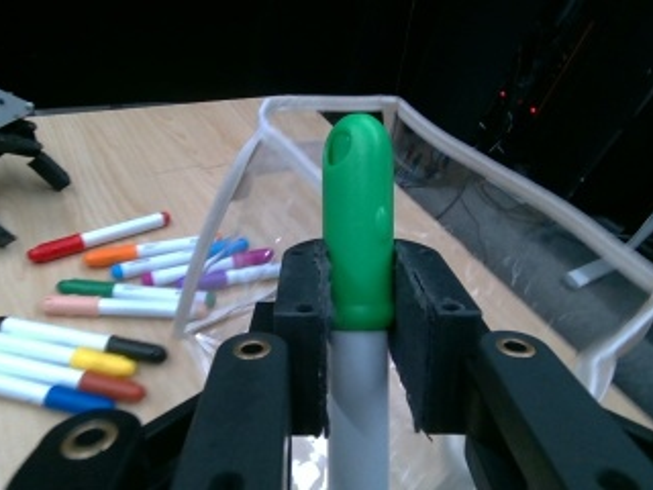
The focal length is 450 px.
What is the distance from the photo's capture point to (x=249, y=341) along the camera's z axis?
0.231 ft

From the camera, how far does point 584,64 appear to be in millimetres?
1822

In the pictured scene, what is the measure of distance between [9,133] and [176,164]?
7.09 inches

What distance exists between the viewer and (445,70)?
162.2 centimetres

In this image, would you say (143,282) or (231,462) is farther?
(143,282)

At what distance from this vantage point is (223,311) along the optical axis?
416mm

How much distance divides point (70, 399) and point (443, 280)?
32.6cm

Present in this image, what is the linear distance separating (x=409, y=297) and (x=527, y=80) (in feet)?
7.120

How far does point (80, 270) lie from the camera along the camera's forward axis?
16.20 inches

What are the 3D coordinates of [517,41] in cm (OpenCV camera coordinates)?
(64.4, -68.6, 149.6)

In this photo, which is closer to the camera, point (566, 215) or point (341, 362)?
point (341, 362)

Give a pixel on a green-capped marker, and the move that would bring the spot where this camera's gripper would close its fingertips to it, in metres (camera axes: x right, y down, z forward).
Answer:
(358, 235), offset (-0.001, -0.009, -0.015)

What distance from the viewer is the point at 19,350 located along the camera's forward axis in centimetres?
33.2

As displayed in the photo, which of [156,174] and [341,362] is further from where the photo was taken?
[156,174]

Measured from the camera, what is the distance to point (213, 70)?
1243 mm

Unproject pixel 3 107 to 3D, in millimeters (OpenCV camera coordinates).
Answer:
(-274, -117, 370)

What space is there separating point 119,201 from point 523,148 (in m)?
2.041

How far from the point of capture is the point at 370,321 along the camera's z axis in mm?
95

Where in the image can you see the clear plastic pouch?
(460, 174)
